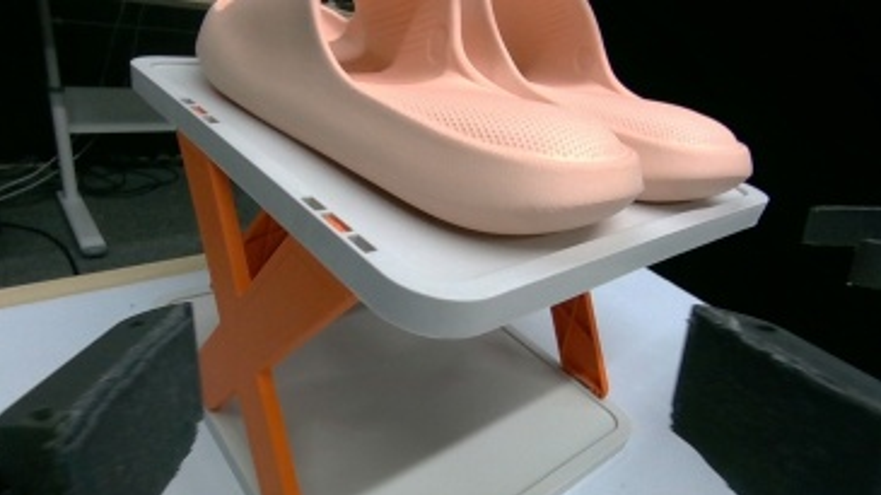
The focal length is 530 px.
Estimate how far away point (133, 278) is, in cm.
43.4
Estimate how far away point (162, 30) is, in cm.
179.8
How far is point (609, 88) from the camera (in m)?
0.29
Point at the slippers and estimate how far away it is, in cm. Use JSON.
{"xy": [423, 134], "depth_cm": 16.6}
